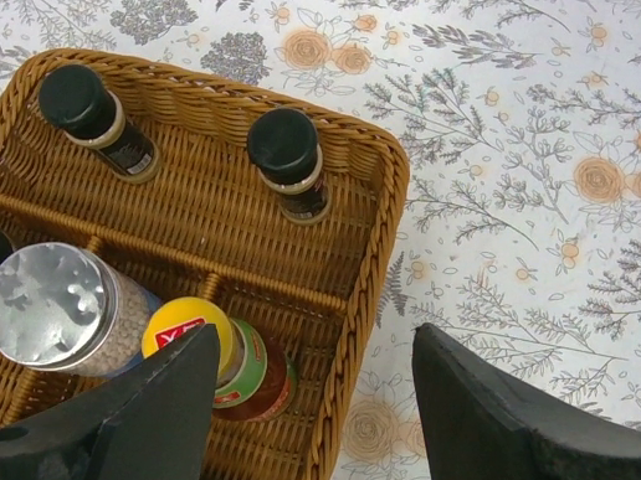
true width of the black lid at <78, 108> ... 3.9 cm
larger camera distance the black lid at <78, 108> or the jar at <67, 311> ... the black lid
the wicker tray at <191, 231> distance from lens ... 40.6 cm
